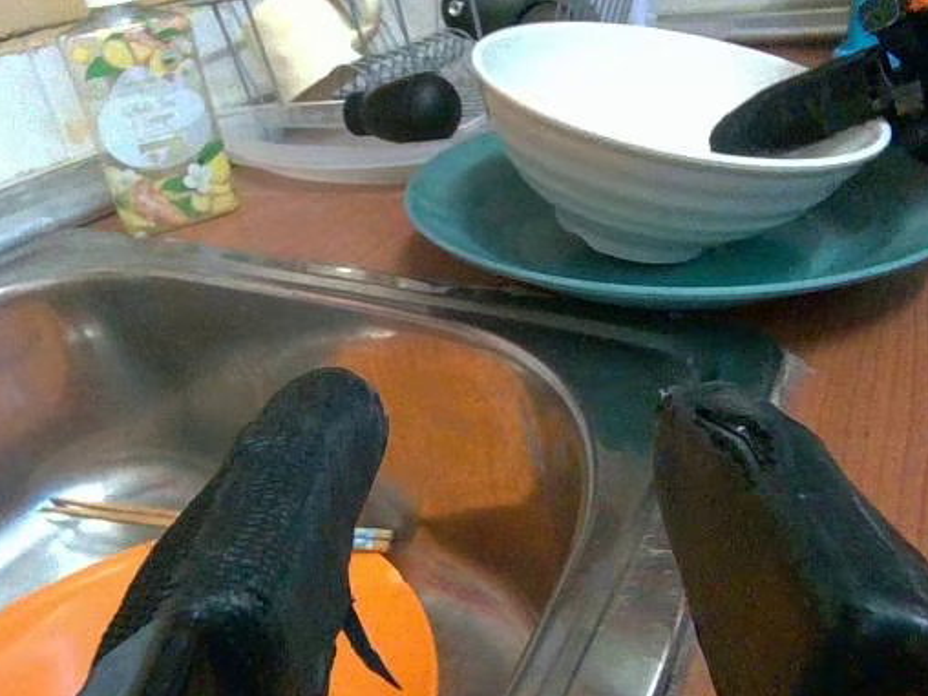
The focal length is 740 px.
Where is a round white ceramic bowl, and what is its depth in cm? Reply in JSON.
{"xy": [607, 110], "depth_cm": 36.0}
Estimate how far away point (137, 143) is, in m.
0.437
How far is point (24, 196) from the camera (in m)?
0.486
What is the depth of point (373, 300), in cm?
33.5
